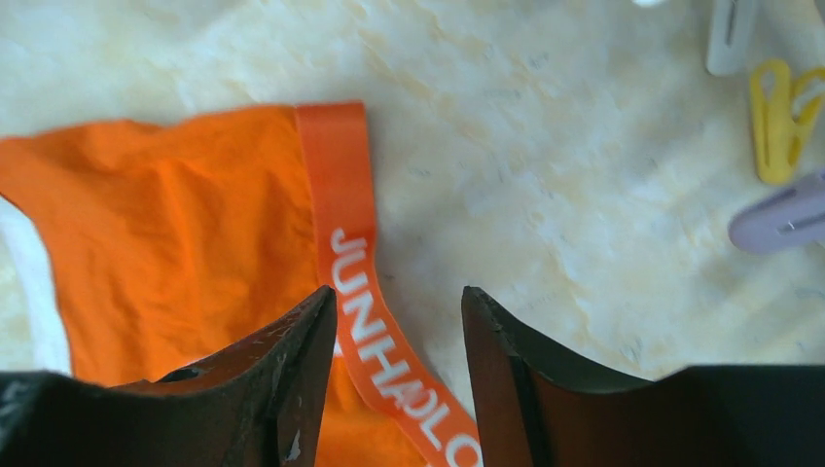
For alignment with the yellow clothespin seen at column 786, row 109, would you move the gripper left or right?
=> Right
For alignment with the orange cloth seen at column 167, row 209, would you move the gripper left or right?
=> Left
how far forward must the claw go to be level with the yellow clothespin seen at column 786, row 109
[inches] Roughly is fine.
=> 4 in
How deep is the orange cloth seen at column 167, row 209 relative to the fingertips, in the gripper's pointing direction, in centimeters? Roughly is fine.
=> 5 cm
